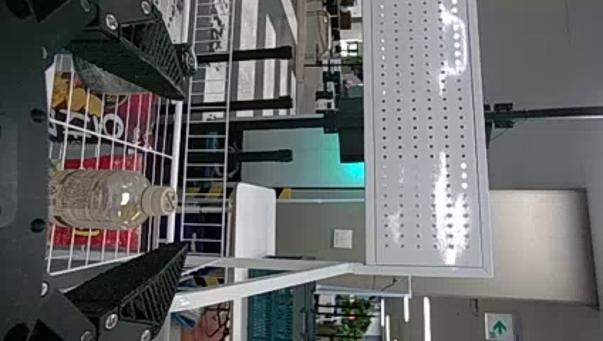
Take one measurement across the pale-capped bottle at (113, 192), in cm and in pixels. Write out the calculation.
Real size ≈ 5.8 cm
Edges: (113, 171), (113, 229)
Size in pixels = 229 - 171 = 58 px
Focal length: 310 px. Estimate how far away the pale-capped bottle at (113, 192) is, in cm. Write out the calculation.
Depth = focal length · real size / size in pixels = 310 · 5.8 / 58 = 31.0 cm
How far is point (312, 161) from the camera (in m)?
2.282
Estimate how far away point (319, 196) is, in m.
2.231
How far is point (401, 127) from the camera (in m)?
0.513
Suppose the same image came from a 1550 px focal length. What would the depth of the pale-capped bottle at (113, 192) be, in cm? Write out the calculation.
Depth = focal length · real size / size in pixels = 1550 · 5.8 / 58 = 155.0 cm
